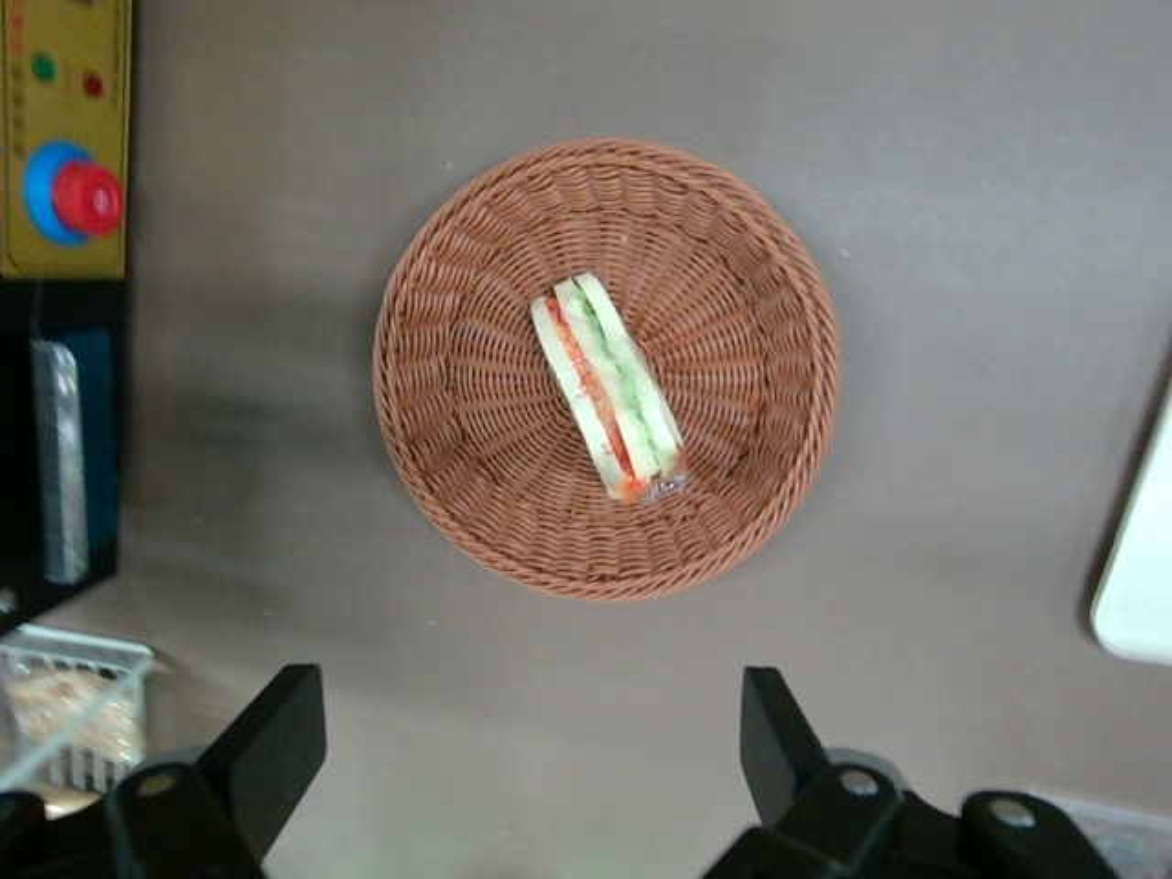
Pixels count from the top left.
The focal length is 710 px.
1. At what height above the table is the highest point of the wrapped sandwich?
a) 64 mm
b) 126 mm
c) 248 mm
b
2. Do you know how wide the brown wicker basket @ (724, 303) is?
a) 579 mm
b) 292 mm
b
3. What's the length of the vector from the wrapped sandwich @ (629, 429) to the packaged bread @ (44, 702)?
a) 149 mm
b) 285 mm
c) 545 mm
c
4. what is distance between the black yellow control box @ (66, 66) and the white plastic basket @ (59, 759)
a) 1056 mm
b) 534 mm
b
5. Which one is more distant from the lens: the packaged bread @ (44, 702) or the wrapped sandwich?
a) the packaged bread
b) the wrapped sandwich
a
